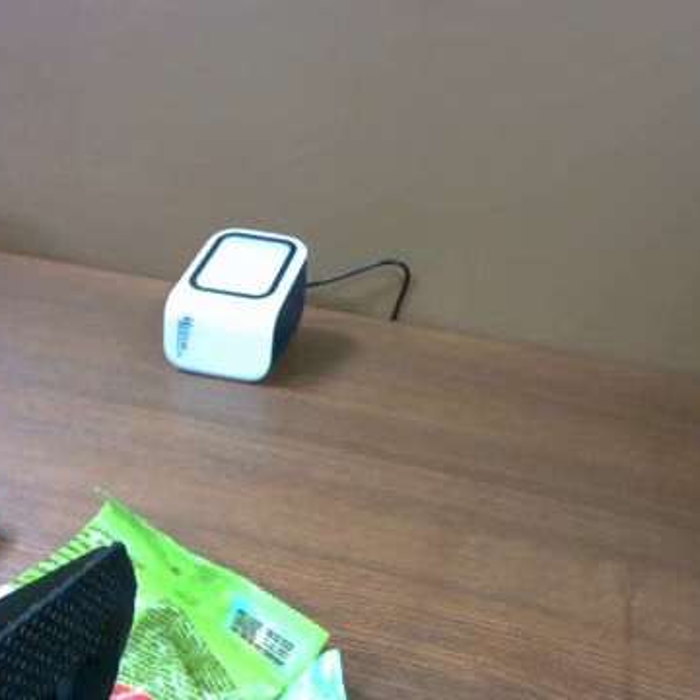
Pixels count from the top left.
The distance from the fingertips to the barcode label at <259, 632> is 20 cm.
